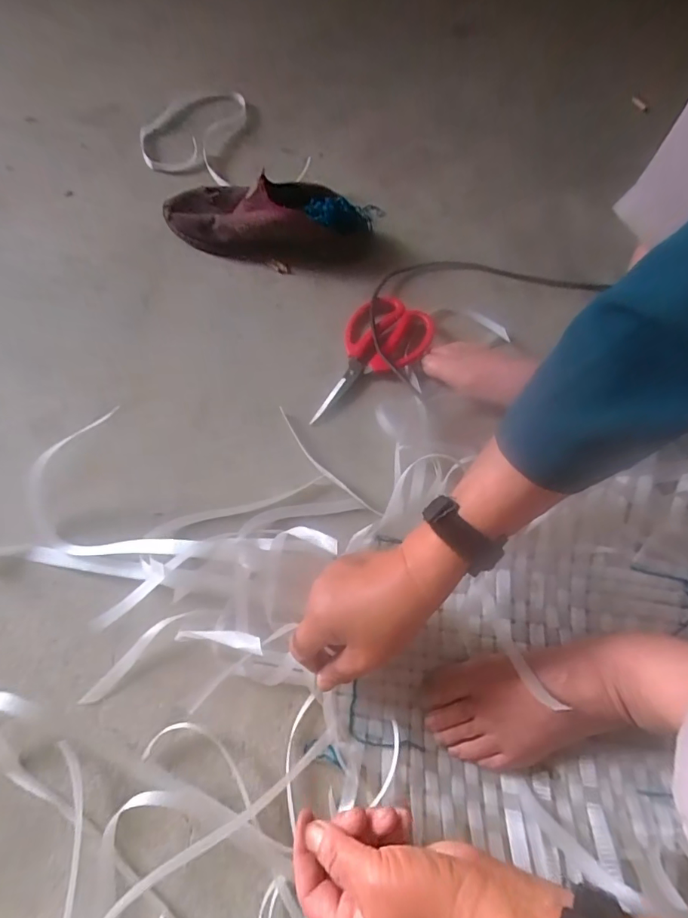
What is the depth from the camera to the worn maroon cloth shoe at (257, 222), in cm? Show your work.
Edge pixels: (165, 201), (370, 241)
Actual size parallel to the image plane: about 25.1 cm
Size in the image = sqrt((370 - 165)^2 + (241 - 201)^2) = 209 px
Focal length: about 470 px
Depth = focal length * actual size / size in the image = 470 * 25.1 / 209 = 56.4 cm
